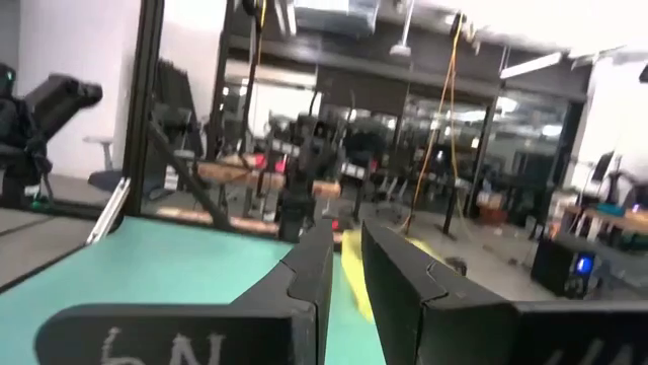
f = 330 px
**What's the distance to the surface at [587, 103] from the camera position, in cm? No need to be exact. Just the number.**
445

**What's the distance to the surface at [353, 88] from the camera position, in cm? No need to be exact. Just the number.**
454

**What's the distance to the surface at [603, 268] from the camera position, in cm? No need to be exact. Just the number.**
307

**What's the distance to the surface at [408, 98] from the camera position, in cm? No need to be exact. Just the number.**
460

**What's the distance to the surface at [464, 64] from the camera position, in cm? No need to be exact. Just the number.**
459

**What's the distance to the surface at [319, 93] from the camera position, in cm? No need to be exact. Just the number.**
449

